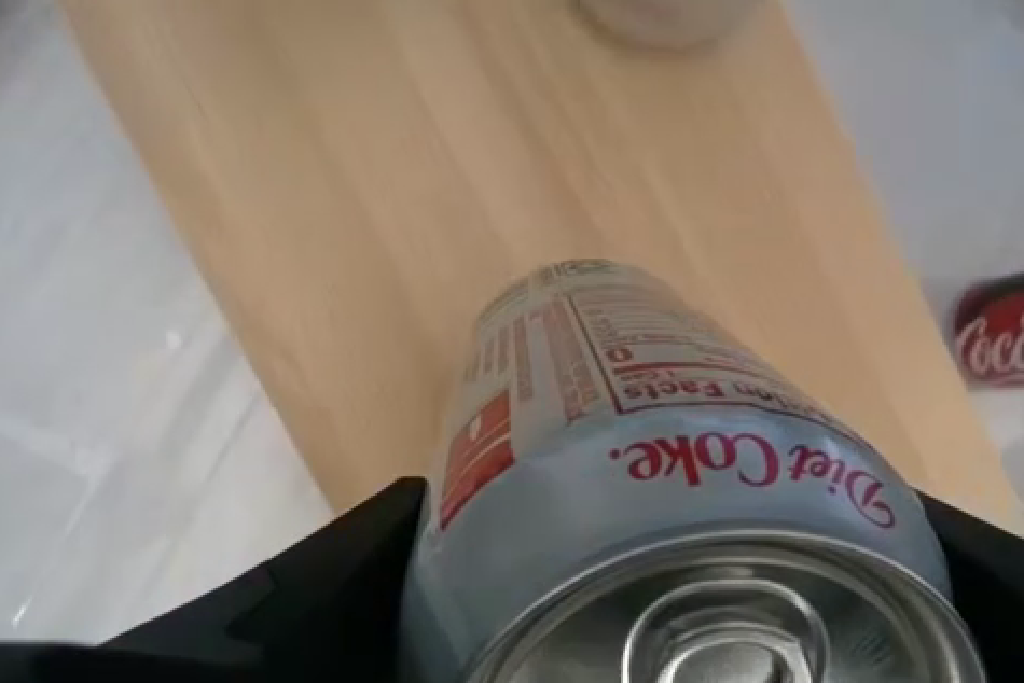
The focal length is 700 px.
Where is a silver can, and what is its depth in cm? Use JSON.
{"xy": [677, 612], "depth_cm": 7.2}
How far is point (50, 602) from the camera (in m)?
0.294
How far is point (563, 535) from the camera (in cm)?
6.9
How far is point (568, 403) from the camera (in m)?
0.084
